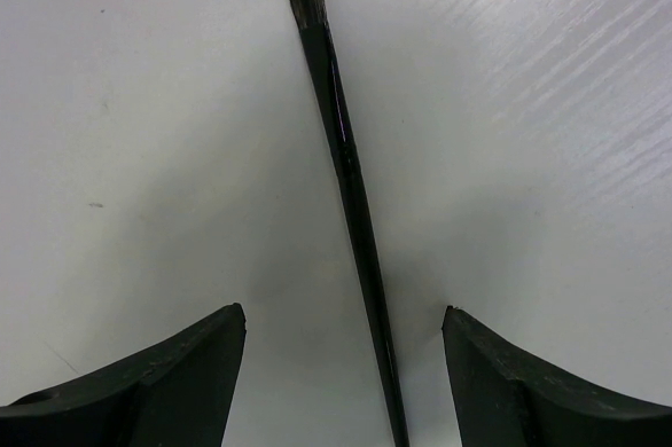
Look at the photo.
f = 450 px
Input: depth of the thin black brush near x=306, y=13
Output: around 11.7 centimeters
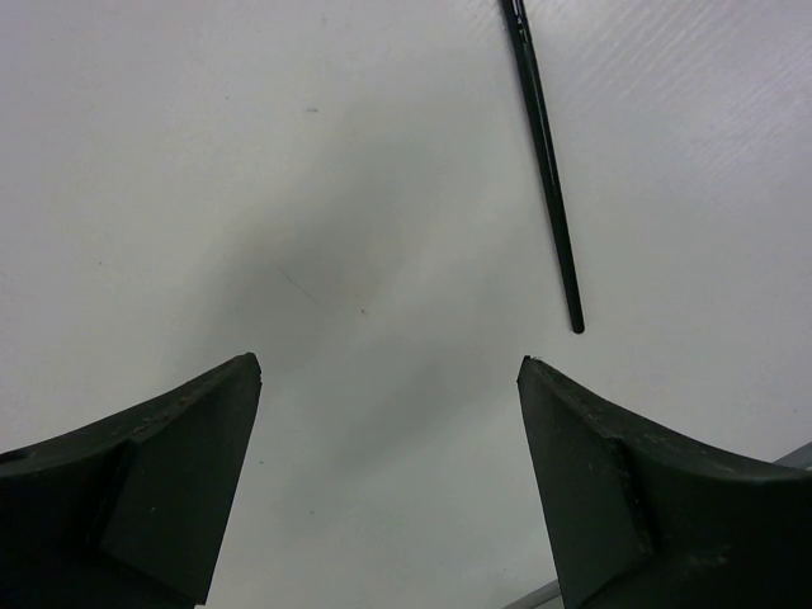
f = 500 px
Input: depth of the thin black stick near x=517, y=22
Output: around 18.0 centimeters
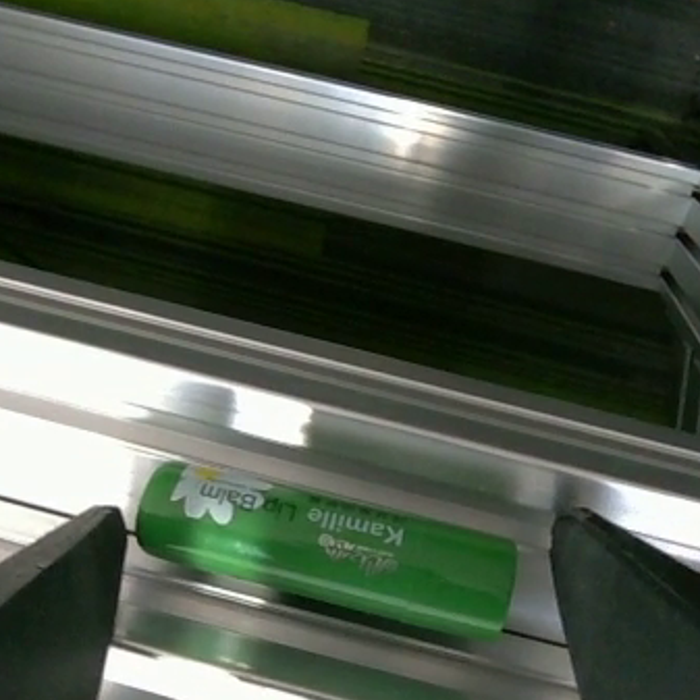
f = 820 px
Input: depth of the green tube near x=389, y=563
Output: around 14.1 centimeters
